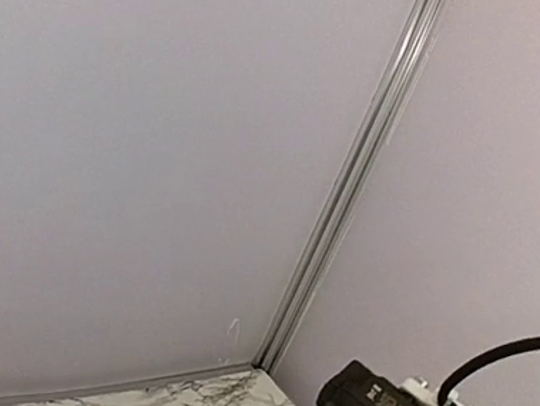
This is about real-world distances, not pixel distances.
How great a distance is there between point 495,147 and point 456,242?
0.144 m

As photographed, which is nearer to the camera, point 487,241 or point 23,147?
point 23,147

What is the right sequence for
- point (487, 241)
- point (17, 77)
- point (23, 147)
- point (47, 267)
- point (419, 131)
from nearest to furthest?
point (17, 77)
point (23, 147)
point (47, 267)
point (487, 241)
point (419, 131)

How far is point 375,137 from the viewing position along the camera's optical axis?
73.6 centimetres

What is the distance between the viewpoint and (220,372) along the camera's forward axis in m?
0.769

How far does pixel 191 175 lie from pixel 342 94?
0.257 m

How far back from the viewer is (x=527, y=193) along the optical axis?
567mm

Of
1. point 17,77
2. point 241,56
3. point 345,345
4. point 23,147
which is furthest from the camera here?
point 345,345

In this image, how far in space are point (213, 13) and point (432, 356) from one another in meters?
0.540

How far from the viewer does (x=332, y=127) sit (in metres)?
0.709

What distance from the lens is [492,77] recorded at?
2.026ft

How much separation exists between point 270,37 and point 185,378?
0.519 meters

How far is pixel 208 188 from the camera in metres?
0.619

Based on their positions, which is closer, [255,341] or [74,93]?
[74,93]

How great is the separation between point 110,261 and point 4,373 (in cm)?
21.1

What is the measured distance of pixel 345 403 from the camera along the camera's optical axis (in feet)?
0.572

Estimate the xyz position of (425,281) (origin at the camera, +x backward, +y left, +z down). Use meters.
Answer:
(-0.665, -0.225, 0.112)

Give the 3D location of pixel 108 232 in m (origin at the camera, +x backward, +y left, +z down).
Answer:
(-0.554, 0.193, 0.034)

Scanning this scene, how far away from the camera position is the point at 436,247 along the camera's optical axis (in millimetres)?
658

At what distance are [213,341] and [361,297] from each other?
0.250 metres

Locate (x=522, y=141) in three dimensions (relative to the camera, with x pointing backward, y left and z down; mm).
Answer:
(-580, -335, -85)

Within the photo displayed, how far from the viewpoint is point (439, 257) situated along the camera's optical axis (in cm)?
65.2

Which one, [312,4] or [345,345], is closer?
[312,4]
